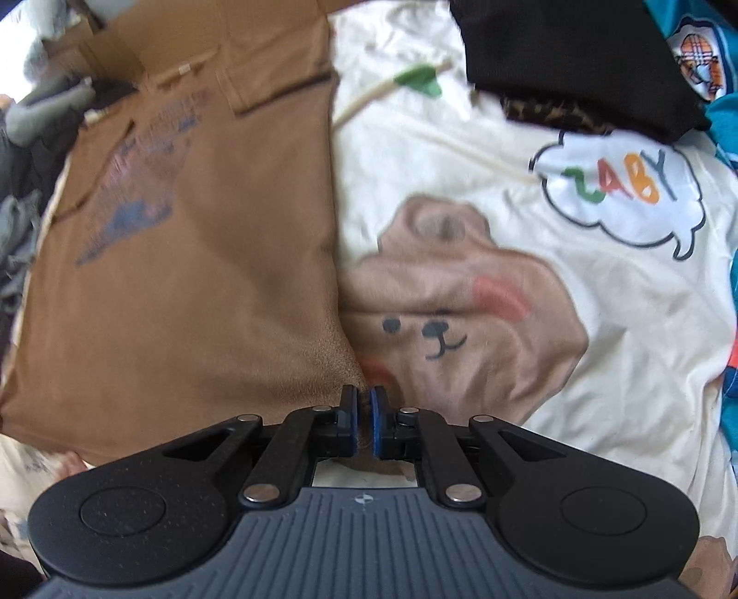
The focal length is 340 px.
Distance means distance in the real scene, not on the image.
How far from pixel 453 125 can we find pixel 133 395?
37.6cm

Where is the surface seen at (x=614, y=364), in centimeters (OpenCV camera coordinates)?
(15.4, 3.2, 17.1)

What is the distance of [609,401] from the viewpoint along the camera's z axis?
0.168 m

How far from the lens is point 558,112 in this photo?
0.723 feet

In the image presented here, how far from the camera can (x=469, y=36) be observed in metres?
0.229

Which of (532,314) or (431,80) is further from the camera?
(431,80)

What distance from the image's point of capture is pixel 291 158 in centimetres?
29.4

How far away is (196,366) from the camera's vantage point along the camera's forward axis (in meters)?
0.243

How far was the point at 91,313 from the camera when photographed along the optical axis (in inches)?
12.18

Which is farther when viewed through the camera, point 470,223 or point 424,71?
point 424,71

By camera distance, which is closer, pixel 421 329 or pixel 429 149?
pixel 421 329

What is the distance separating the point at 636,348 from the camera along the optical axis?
6.65 inches

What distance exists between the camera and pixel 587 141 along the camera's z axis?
0.222 metres

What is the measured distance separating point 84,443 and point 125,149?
0.446 meters

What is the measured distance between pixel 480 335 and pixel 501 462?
140mm

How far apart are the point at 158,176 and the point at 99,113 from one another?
46.8cm

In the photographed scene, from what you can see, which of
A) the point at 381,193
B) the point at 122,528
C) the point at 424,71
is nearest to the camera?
the point at 122,528

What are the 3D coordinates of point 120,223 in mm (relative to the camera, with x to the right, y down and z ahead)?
(-310, -113, 349)

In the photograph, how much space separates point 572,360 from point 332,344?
148mm

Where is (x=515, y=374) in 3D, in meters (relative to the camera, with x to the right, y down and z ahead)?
(0.091, 0.038, 0.192)

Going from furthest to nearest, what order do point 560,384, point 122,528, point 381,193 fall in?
point 381,193, point 560,384, point 122,528

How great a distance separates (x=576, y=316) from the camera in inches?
6.98

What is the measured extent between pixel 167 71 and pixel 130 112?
24.1cm
